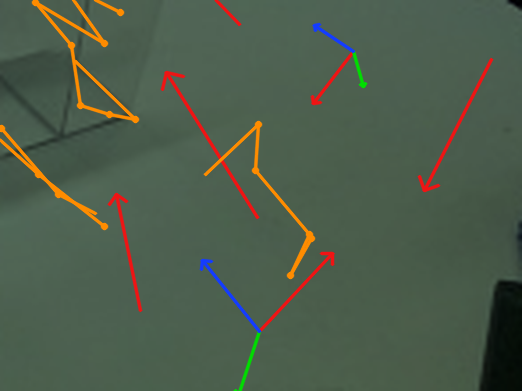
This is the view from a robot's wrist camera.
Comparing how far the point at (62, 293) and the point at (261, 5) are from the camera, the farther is the point at (261, 5).
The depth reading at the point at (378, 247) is 13 in.
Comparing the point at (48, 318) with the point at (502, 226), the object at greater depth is the point at (502, 226).
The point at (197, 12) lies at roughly 17 in from the camera.
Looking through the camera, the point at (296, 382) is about 10 in away.
